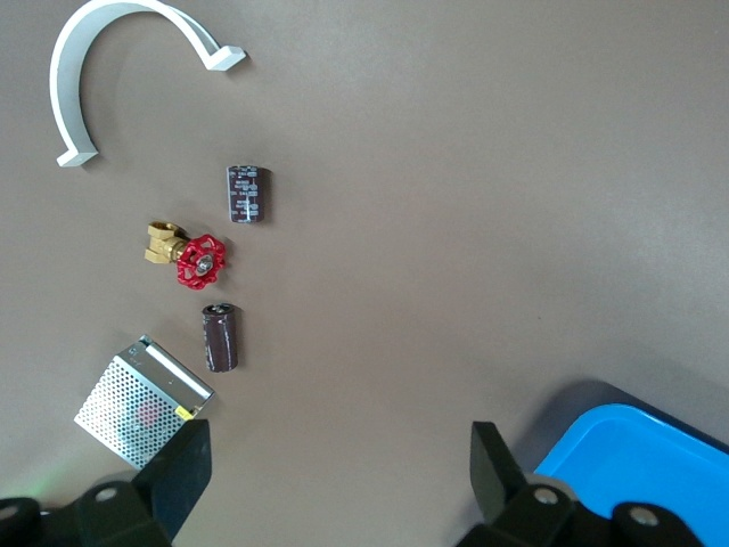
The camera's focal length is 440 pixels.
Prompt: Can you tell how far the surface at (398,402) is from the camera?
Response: Looks like 17.1 inches.

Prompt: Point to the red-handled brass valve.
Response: (188,254)

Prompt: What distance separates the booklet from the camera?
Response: I can't spot any booklet.

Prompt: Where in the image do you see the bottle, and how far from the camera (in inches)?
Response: I don't see any bottle in this image.

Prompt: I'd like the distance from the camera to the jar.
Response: I can't spot any jar.

